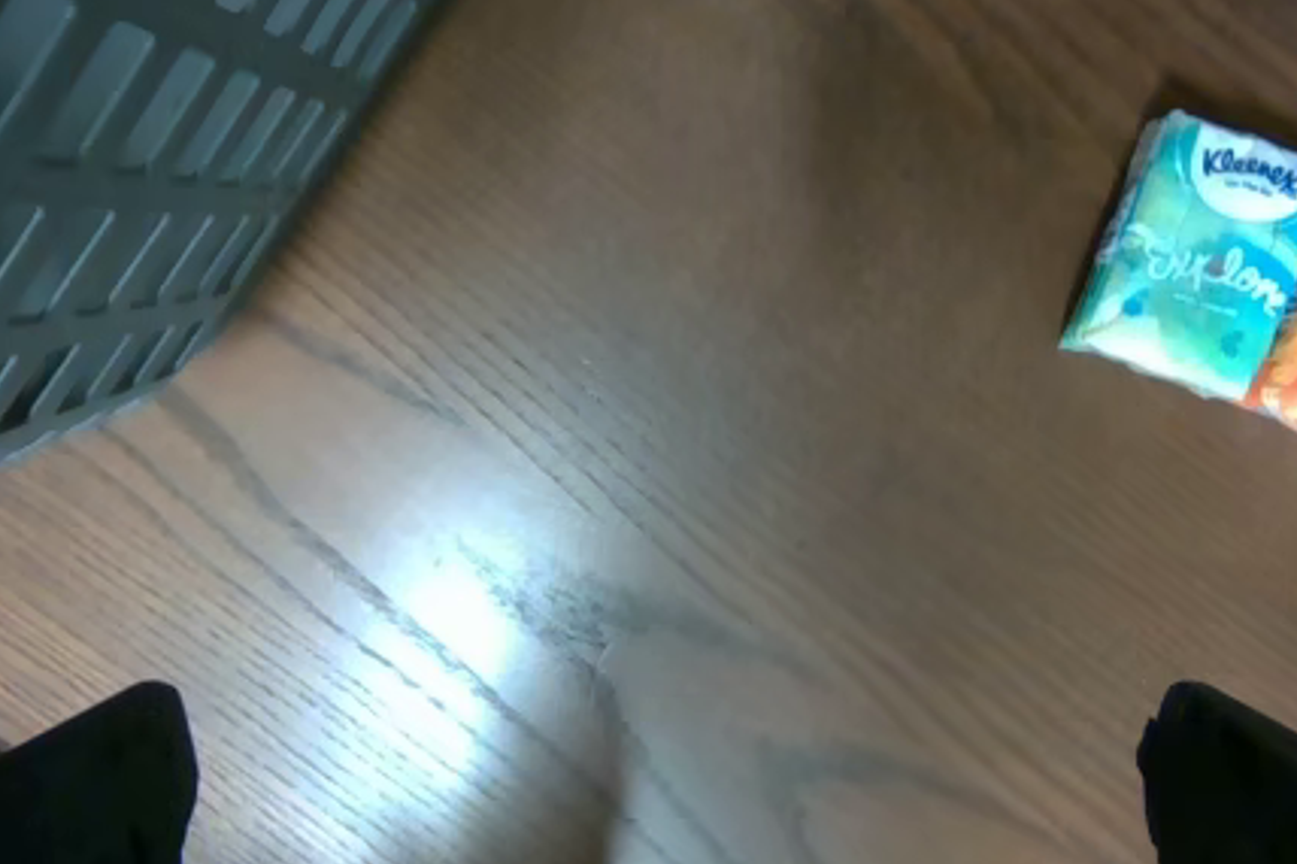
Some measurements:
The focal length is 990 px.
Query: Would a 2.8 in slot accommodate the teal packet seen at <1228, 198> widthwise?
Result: yes
